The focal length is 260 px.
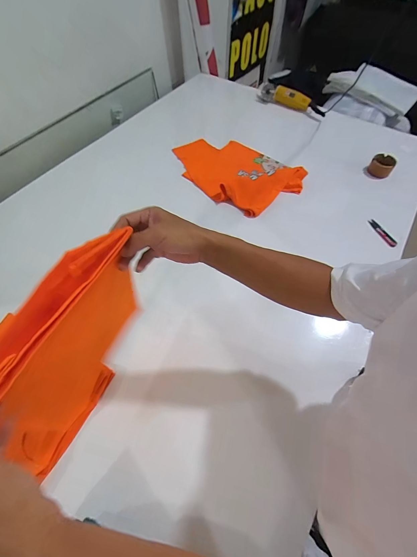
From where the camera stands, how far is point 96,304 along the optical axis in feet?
2.054

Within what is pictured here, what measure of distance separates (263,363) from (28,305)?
51.3 cm

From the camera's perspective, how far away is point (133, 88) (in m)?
1.298

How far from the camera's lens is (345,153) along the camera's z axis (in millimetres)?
1248

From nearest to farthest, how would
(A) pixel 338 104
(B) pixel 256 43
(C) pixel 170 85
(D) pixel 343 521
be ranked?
1. (D) pixel 343 521
2. (A) pixel 338 104
3. (C) pixel 170 85
4. (B) pixel 256 43

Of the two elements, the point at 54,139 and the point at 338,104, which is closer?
the point at 338,104

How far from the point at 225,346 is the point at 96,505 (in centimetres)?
39.6

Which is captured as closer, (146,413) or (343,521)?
(343,521)

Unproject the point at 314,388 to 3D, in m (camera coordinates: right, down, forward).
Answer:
(0.250, 0.258, 0.609)

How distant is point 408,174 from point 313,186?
1.963 ft

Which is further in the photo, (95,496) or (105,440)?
(105,440)

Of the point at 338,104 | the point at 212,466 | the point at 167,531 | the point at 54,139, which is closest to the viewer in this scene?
the point at 167,531

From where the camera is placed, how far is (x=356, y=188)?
52.02 inches

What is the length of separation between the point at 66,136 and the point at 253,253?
1.351 meters

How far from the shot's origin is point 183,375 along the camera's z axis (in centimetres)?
62.6

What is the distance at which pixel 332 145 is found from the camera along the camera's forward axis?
121.6cm

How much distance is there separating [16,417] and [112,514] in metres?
0.263

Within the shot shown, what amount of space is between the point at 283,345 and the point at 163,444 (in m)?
0.359

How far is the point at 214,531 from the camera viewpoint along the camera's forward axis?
46.4 cm

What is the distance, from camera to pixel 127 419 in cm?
57.6

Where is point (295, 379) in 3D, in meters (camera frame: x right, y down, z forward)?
(0.208, 0.242, 0.621)

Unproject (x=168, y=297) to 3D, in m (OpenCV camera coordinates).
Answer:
(-0.104, 0.048, 0.665)

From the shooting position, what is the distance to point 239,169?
0.996 m
